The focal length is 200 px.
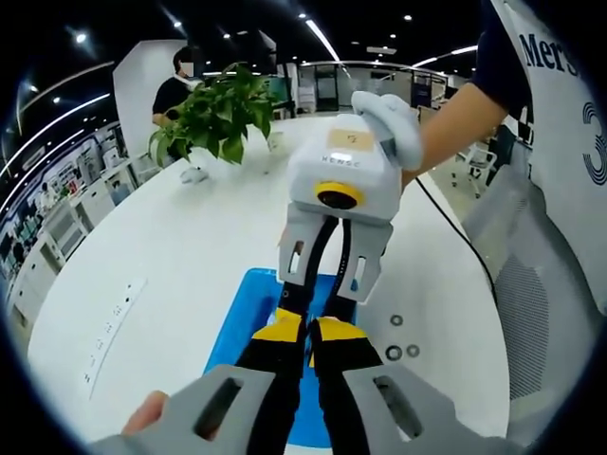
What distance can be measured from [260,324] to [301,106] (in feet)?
22.361

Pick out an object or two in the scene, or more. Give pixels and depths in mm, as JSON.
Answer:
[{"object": "leafy plant", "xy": [213, 118], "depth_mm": 399}]

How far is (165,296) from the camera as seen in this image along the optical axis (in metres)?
0.247

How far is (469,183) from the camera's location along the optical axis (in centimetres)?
194.1

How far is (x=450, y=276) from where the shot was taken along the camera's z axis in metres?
0.239

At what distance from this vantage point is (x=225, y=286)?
0.265 m

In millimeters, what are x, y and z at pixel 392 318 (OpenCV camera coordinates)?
(102, 107, 209)

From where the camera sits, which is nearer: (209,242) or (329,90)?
(209,242)

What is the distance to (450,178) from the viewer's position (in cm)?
207.7

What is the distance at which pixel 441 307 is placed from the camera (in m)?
0.204

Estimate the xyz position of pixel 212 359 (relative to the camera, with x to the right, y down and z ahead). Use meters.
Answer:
(-0.085, 0.117, 0.136)

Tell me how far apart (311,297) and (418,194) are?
40.2 centimetres

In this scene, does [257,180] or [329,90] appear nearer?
[257,180]

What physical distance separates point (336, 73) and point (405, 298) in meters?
6.775

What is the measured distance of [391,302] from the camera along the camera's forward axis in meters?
0.225

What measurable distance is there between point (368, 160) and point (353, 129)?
0.076ft

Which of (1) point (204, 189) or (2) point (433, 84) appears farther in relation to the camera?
(2) point (433, 84)

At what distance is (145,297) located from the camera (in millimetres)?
243
